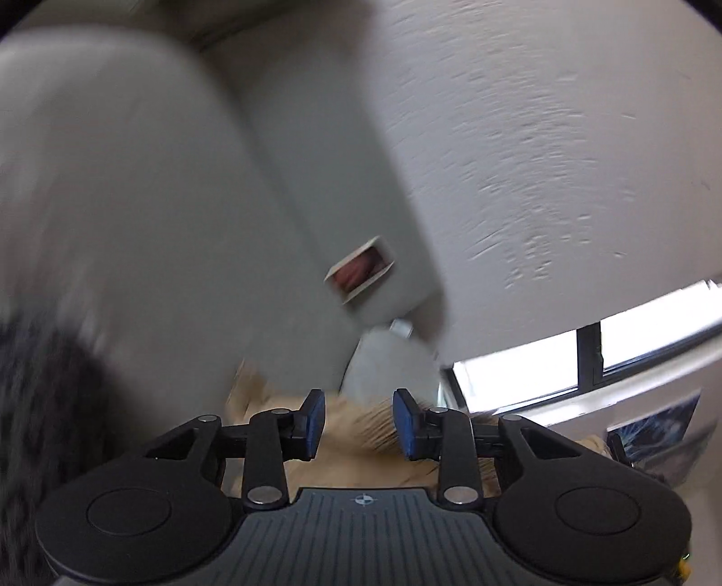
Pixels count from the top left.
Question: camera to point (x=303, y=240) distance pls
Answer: Approximately 0.764 metres.

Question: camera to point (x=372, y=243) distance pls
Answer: Approximately 0.858 metres.

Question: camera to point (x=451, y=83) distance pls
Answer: Approximately 0.737 metres.

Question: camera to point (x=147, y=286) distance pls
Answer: Approximately 0.332 metres.

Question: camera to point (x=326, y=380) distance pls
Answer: Approximately 0.684 metres.

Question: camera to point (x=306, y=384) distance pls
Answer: Approximately 0.613 metres.

